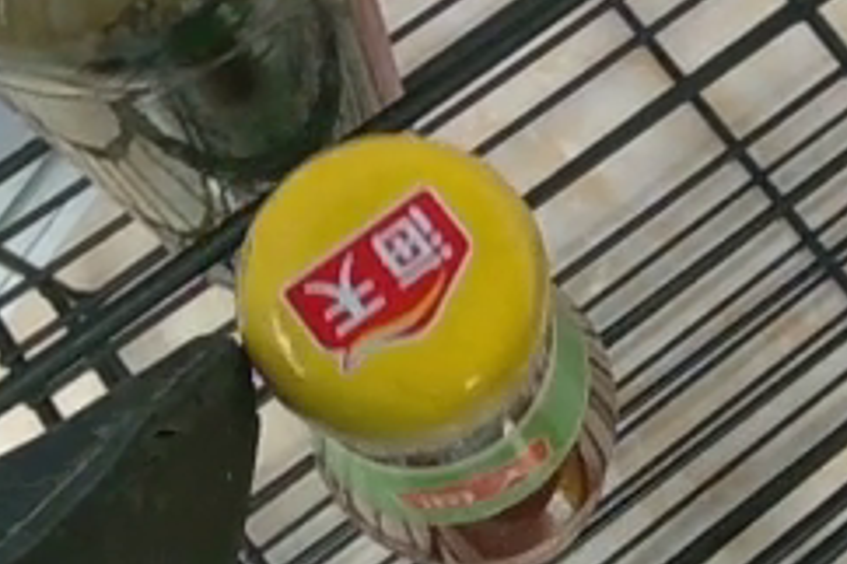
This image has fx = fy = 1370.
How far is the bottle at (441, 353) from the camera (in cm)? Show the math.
Actual size ≈ 3.0 cm
Edges: (311, 423), (558, 292)
Size in pixels = √((558 - 311)² + (423 - 292)²) = 280 px
Distance from the camera = focal length · actual size / size in pixels = 1370 · 3.0 / 280 = 14.7 cm
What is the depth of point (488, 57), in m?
0.241
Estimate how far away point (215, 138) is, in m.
0.216
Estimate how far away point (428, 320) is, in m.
0.142
